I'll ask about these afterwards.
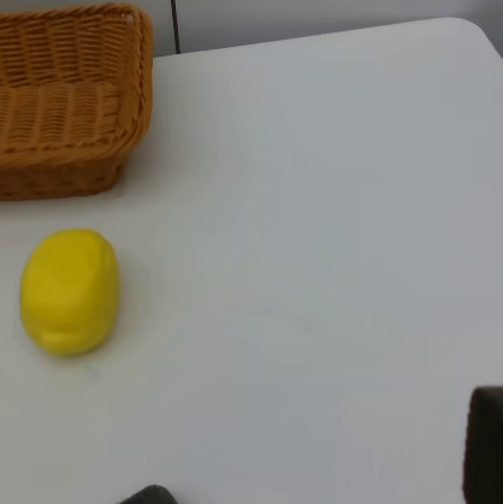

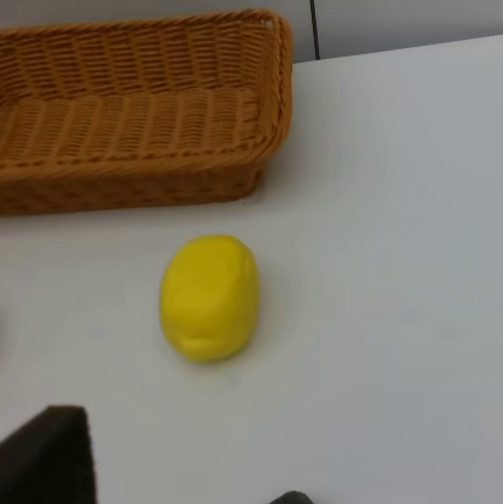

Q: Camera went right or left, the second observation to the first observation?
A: right
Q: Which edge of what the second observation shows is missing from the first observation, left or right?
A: left
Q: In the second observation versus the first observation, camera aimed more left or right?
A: left
